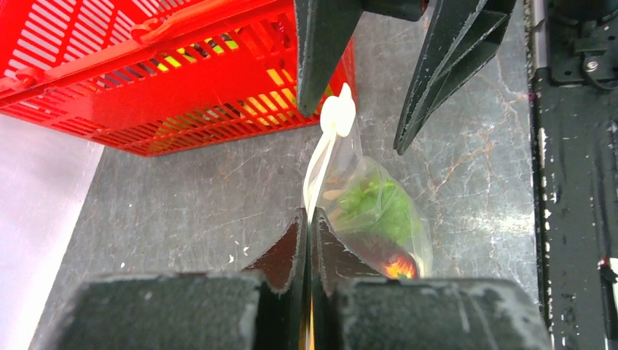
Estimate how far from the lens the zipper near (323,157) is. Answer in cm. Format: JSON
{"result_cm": 13.7}
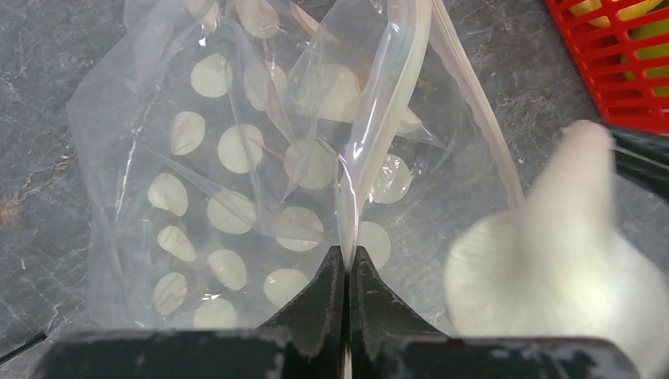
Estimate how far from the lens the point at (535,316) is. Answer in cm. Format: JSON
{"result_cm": 11.4}
